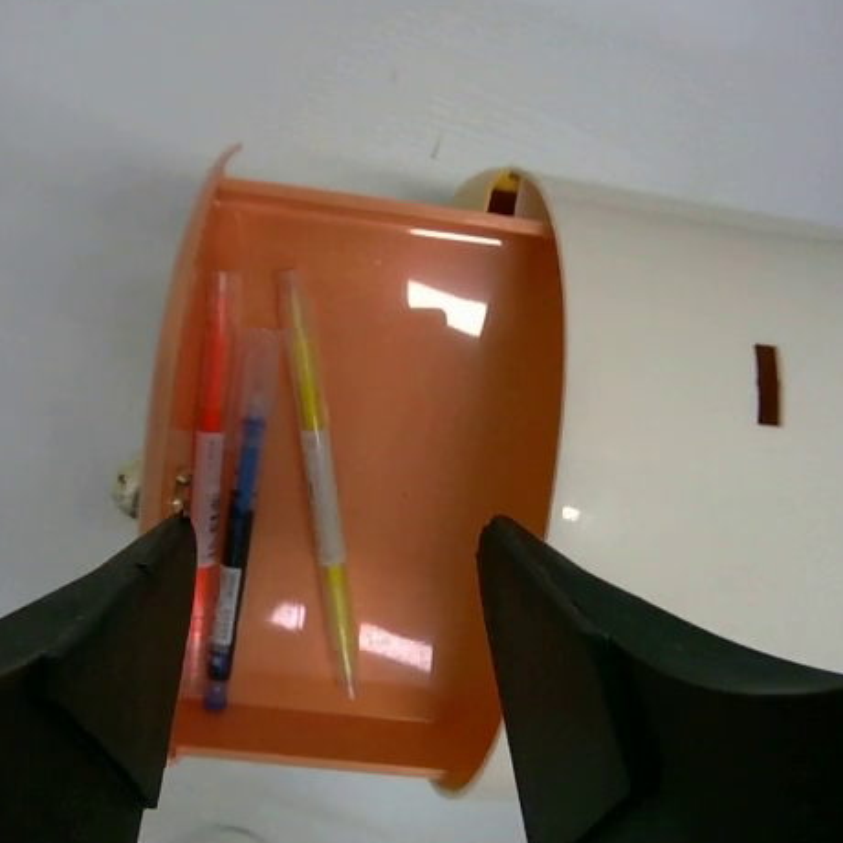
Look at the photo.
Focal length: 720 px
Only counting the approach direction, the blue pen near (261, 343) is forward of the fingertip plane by 9.6cm.
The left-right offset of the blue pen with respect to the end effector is 2.6cm to the left.
